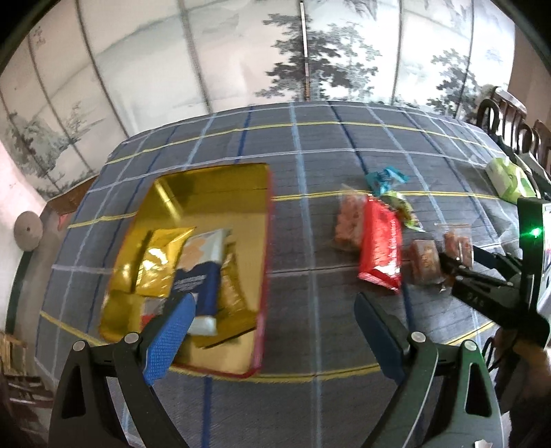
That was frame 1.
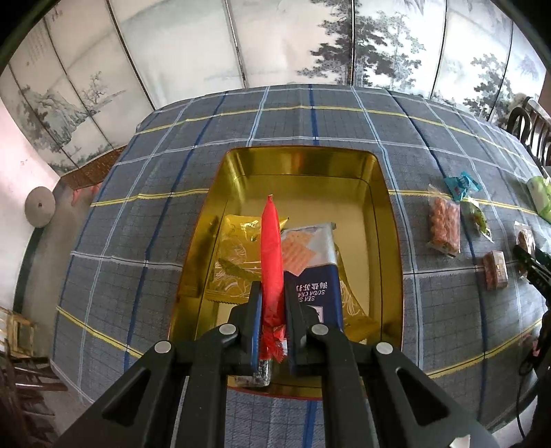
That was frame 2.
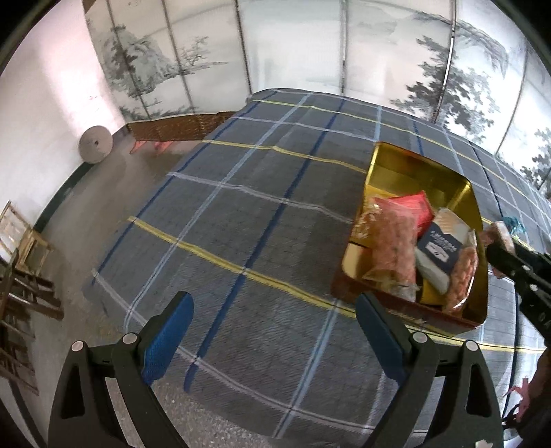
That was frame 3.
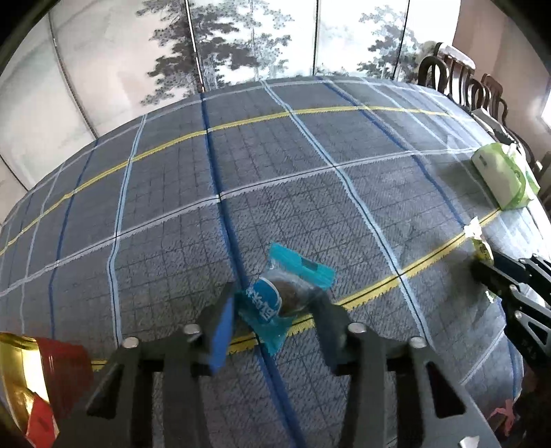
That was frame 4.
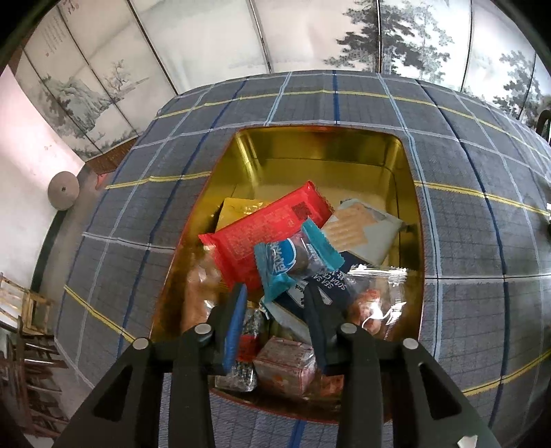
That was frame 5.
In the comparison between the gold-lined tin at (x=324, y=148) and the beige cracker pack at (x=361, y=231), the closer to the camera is the beige cracker pack.
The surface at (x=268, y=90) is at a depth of 36 cm.
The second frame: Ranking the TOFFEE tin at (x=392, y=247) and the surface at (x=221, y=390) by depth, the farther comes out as the TOFFEE tin at (x=392, y=247).
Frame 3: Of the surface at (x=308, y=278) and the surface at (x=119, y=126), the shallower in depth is the surface at (x=308, y=278).
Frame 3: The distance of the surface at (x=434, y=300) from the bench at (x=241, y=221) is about 25 cm.
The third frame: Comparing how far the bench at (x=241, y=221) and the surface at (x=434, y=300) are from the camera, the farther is the bench at (x=241, y=221).
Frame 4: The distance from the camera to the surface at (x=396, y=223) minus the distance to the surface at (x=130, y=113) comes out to -42 cm.
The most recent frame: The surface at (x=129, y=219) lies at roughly 26 cm from the camera.
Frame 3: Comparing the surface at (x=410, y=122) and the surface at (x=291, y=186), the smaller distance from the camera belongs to the surface at (x=291, y=186).
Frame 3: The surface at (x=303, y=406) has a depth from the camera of 14 cm.
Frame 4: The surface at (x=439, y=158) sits 20 cm from the camera.
